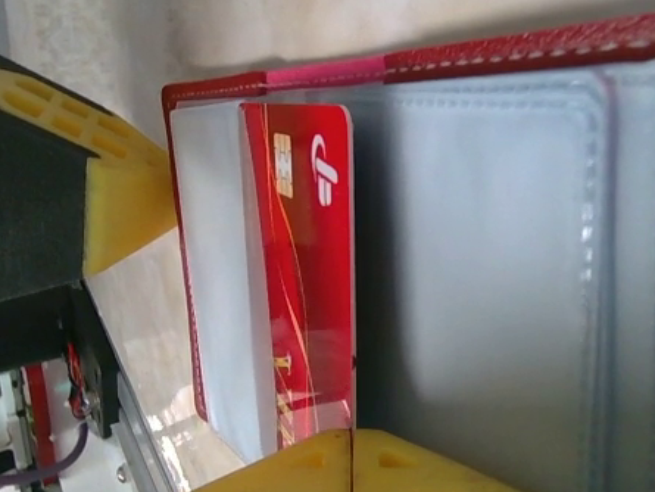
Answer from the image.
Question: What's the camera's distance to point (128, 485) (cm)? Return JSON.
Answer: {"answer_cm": 36.7}

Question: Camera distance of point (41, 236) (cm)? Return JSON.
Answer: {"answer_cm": 15.4}

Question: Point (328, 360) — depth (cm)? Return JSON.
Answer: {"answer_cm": 9.9}

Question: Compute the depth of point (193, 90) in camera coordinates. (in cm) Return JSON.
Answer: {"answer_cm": 15.4}

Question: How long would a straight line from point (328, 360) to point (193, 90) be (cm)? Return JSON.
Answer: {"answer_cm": 8.9}

